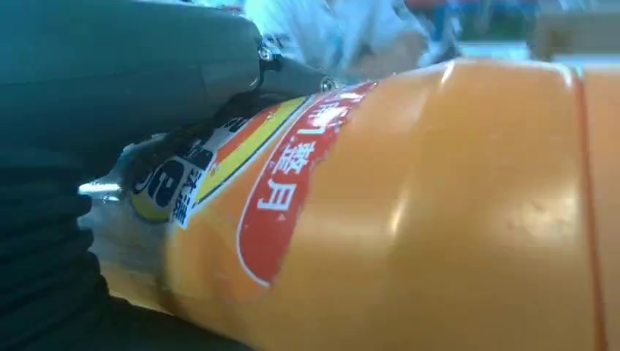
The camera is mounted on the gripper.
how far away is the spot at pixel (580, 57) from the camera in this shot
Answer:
Approximately 77.6cm.
